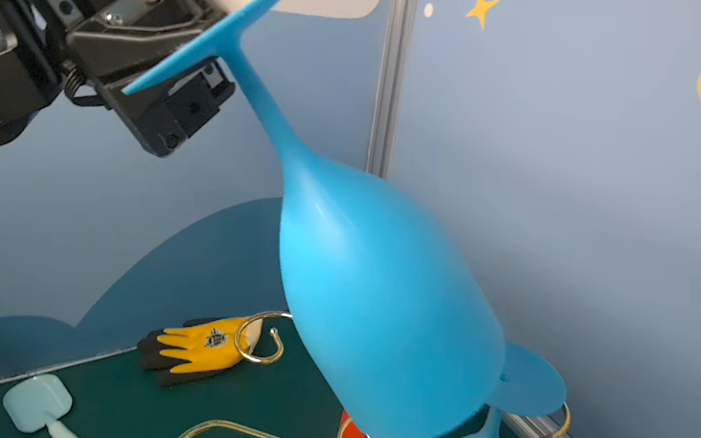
Measured from the camera, point (287,204) is 0.19 m away.
Taking depth into account, point (645,190) and point (509,21) are 0.28 m apart.
Seen from the camera, point (116,207) lies at a depth of 0.75 m.
Point (652,18) appears at a camera distance of 0.52 m.
With point (157,97) set to zero depth, point (665,149) sits at 0.29 m.
From the lens, point (509,21) is about 0.67 m away.
In camera coordinates, point (645,190) has a depth of 0.55 m.
